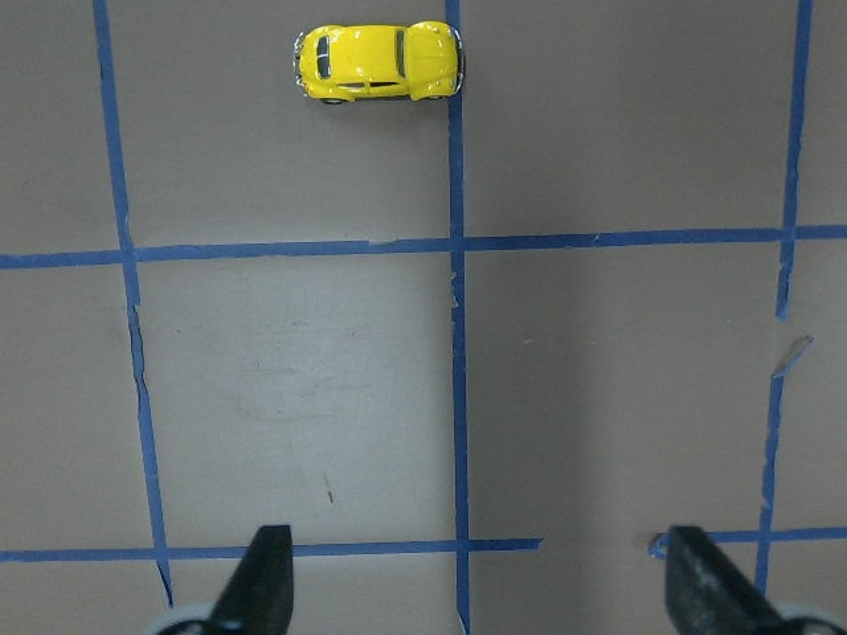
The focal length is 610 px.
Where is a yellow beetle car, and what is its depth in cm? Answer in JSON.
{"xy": [346, 65], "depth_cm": 38.9}
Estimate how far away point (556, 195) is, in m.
0.437
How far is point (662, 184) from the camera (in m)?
0.436
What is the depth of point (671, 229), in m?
0.441
